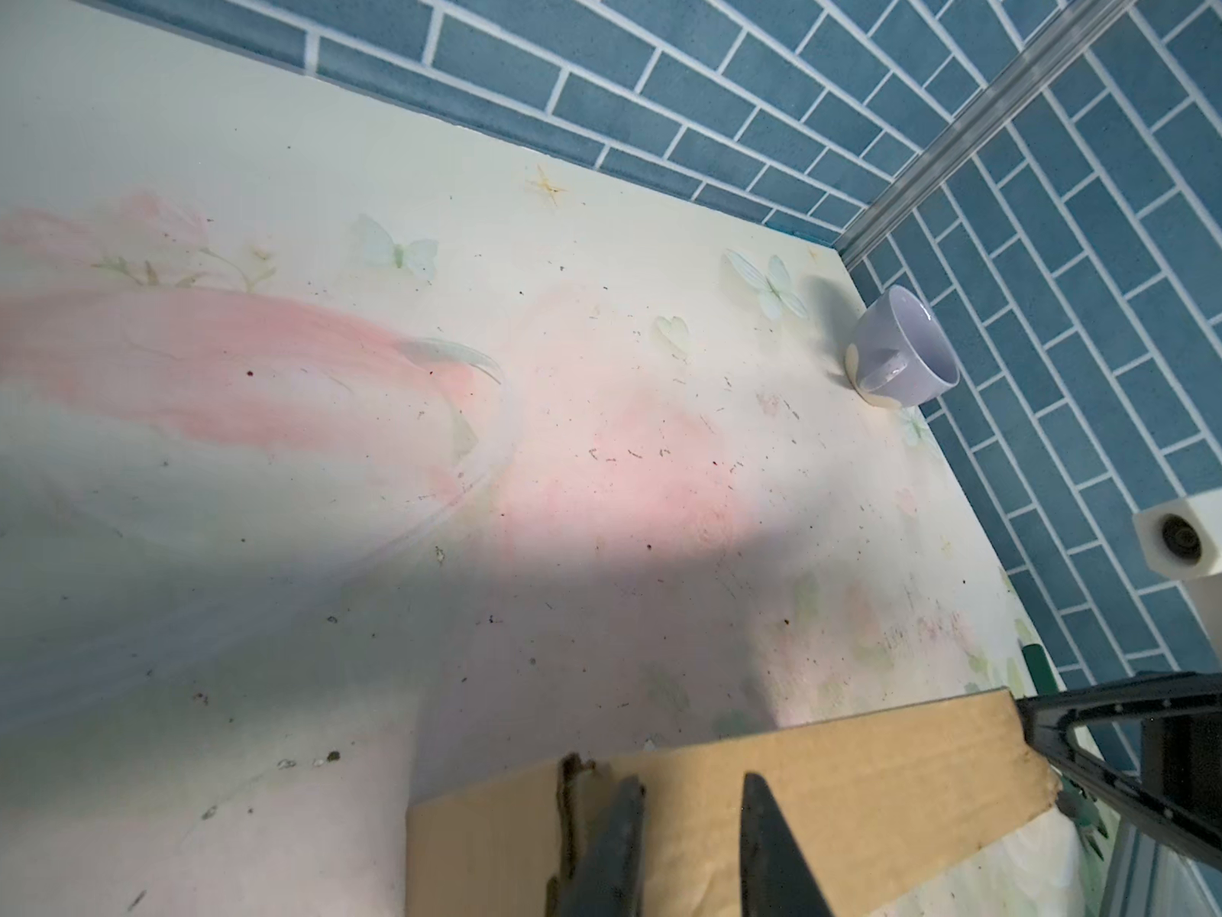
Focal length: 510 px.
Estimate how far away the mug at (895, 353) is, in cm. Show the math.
True size ≈ 10.8 cm
Edge pixels: (866, 310), (927, 400)
Size in pixels = sqrt((927 - 866)^2 + (400 - 310)^2) = 109 px
Depth = focal length * true size / size in pixels = 510 * 10.8 / 109 = 50.5 cm
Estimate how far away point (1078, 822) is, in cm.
48.1
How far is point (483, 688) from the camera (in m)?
0.228
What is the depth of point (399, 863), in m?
0.187
